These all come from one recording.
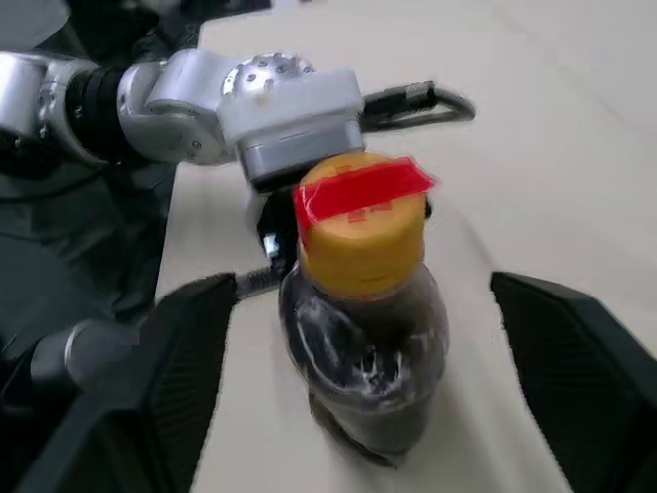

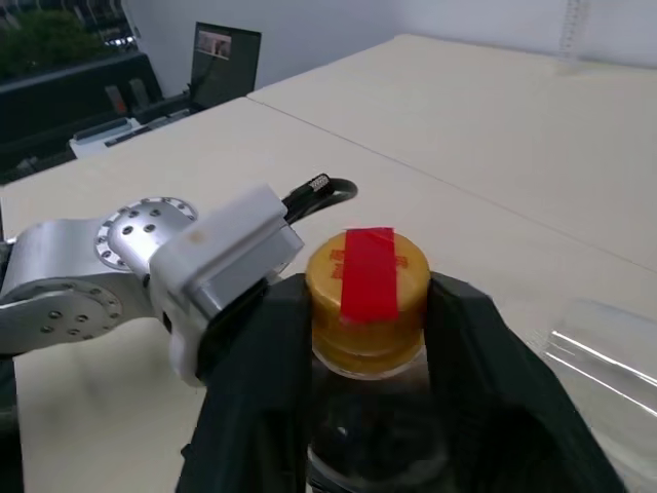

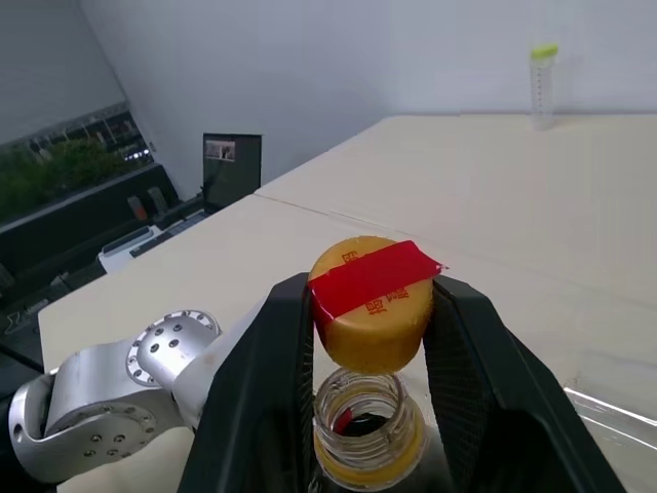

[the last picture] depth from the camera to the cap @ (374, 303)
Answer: Close to 3.3 inches.
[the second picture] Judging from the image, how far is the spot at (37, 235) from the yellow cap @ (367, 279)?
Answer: roughly 7.7 inches
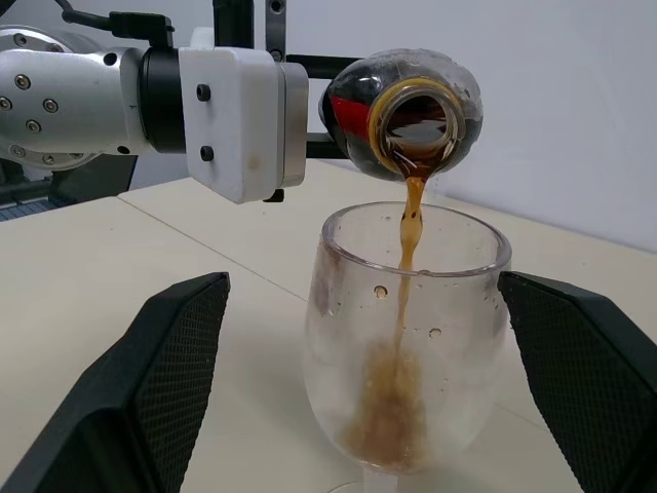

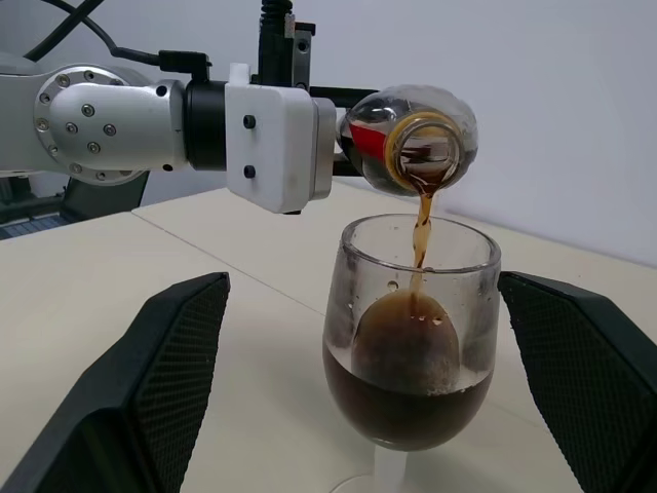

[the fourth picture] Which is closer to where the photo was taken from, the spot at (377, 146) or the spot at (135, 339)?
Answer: It's the spot at (135, 339).
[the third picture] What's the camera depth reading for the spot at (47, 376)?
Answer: Somewhere near 9.6 inches.
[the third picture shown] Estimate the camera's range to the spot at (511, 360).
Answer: Maybe 2.5 inches.
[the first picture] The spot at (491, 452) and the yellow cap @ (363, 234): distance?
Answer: Approximately 6.6 inches.
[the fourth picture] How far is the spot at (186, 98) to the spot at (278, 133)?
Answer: Looks like 1.5 inches.
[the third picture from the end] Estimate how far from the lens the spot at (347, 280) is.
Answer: Roughly 3.5 inches from the viewpoint.
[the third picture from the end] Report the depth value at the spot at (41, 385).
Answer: 9.3 inches.
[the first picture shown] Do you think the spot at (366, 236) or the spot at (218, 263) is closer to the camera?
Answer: The spot at (366, 236) is closer to the camera.
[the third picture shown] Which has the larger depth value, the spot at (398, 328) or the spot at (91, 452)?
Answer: That would be the spot at (91, 452).
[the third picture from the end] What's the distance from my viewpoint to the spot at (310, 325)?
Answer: Its depth is about 3.2 inches.
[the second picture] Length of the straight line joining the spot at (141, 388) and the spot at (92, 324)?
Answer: Somewhere around 2.8 inches.
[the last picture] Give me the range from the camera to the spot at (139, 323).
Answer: It's about 2.7 inches away.
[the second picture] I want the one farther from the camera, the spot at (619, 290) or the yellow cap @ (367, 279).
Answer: It's the spot at (619, 290).
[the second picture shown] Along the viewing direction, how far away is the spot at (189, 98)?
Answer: Somewhere near 40.3 inches.
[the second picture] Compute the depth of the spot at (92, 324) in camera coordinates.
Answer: Somewhere near 8.4 inches.
